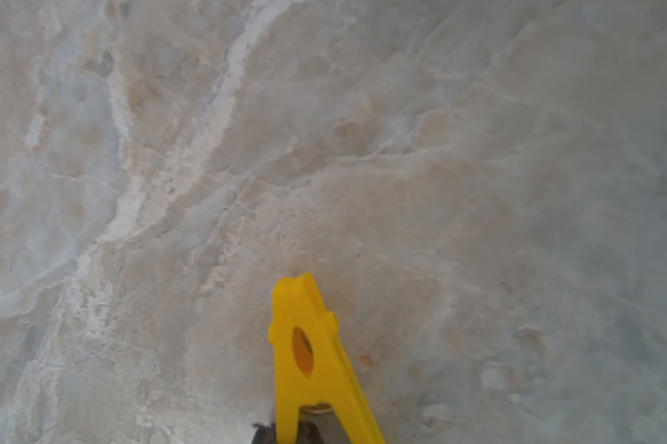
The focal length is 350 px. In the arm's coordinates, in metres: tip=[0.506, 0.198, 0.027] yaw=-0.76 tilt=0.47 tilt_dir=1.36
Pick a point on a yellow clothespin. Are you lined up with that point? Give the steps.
Yellow clothespin: pixel (314, 384)
Going straight down, the gripper lands at: (287, 440)
Gap right in the image ≈ 0.008 m
Gap up in the image ≈ 0.019 m
Image right, in the arm's axes = (cos(yaw), sin(yaw)) = (cos(-0.76), sin(-0.76)) = (0.725, -0.689)
Image up, in the arm's axes = (-sin(yaw), cos(yaw)) = (0.689, 0.725)
Move = gap right · image right + gap up · image up = 0.008 · (0.725, -0.689) + 0.019 · (0.689, 0.725) = (0.019, 0.008) m
Goal = tip + move = (0.506, 0.198) + (0.019, 0.008) = (0.525, 0.206) m
Length of the move = √(0.019² + 0.008²) = 0.021 m
Lined up (within 0.02 m)? 0.021 ≥ 0.02, so no
